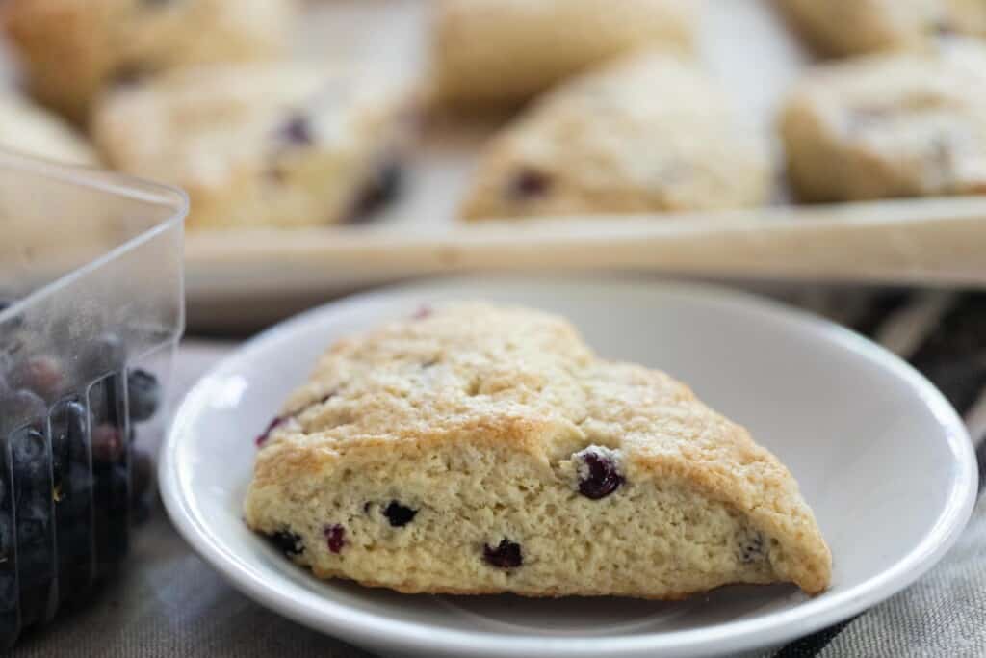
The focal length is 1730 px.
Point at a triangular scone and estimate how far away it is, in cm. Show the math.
Position in the image: (522, 469)
Opposite edges: (265, 434), (810, 513)
Apparent size = √((810 − 265)² + (513 − 434)²) = 551 px
Actual size ≈ 10.5 cm
Depth = focal length × actual size ÷ apparent size = 1730 × 10.5 ÷ 551 = 33.0 cm
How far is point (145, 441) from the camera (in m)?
0.367
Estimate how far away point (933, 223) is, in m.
0.433
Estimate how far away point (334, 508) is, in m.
0.333
